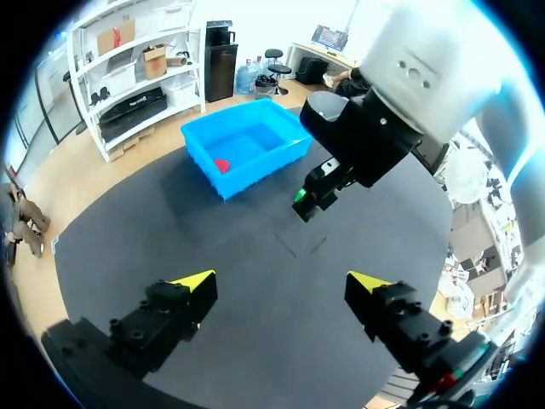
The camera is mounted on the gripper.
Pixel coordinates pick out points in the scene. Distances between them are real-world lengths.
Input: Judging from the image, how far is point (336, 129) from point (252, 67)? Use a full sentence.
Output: Between point (336, 129) and point (252, 67), the distance is 2.157 m.
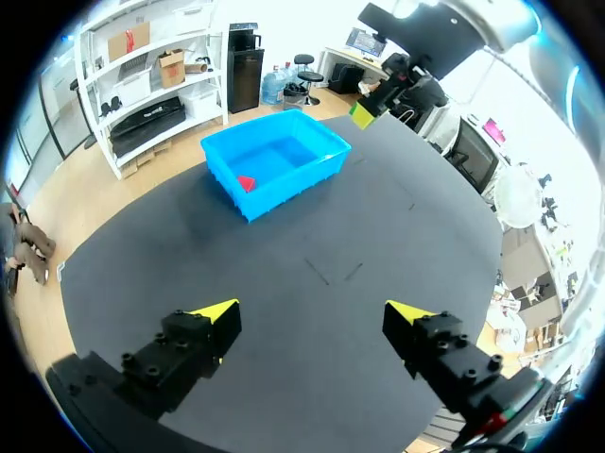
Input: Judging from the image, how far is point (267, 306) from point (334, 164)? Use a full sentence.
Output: Between point (267, 306) and point (334, 164), the distance is 0.269 m.
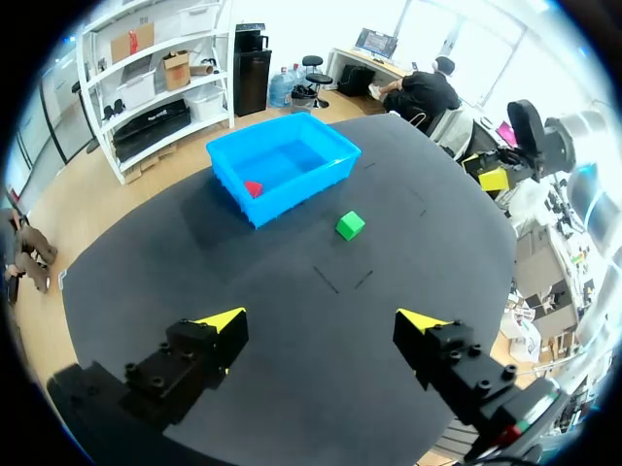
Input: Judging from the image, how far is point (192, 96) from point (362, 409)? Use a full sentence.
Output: Between point (192, 96) and point (362, 409), the distance is 2.030 m.
